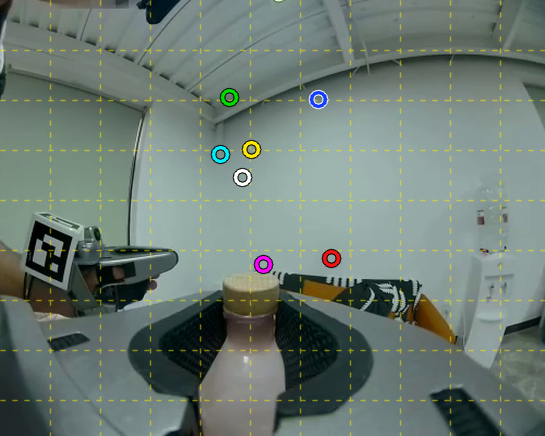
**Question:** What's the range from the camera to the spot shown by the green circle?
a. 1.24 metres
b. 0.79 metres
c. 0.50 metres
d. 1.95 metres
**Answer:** d

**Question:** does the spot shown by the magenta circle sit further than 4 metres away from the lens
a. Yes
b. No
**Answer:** b

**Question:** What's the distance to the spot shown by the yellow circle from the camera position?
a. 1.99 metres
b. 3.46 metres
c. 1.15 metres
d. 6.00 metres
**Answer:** a

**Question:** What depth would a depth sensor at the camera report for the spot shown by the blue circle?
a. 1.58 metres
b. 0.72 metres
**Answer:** a

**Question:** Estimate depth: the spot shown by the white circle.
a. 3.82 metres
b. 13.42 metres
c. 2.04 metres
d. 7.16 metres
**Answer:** c

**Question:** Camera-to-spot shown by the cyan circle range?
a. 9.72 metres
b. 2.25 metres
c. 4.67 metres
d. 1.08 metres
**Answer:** b

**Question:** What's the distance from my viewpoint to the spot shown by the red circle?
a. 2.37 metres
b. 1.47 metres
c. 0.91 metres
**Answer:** b

